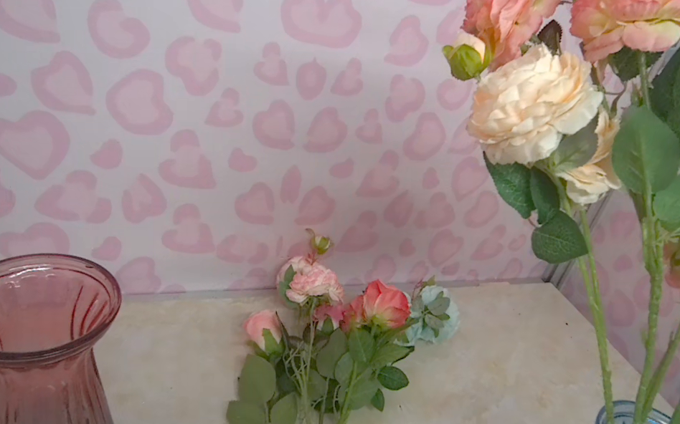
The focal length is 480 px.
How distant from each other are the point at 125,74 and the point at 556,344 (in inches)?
28.76

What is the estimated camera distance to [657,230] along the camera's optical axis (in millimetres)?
304

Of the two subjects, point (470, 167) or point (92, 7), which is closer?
point (92, 7)

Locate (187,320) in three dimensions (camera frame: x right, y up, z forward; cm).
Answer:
(-19.8, -13.5, 64.2)

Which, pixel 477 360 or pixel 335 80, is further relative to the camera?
pixel 477 360

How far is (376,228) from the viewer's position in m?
0.78

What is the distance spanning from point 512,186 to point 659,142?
85mm

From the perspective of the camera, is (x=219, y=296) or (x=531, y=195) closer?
(x=531, y=195)

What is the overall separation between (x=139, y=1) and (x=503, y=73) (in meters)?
0.41

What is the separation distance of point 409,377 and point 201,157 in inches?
15.14

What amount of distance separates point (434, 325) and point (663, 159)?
44.8cm

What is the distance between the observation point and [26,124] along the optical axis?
0.54m

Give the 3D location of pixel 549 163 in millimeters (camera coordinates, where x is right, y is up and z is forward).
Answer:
(127, 27, 284)

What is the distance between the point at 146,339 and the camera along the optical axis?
0.60m

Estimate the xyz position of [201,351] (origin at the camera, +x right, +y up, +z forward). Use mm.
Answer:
(-170, -163, 603)

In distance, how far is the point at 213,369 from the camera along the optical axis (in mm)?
585

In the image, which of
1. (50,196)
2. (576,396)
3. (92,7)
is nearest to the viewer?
(92,7)

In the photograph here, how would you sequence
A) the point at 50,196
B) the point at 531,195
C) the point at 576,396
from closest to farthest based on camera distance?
the point at 531,195 < the point at 50,196 < the point at 576,396

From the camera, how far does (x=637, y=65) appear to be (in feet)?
0.93

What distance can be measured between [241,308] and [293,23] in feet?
1.19

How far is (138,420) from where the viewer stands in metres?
0.51

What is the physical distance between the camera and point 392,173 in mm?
736

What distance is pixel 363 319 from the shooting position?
64.3 cm
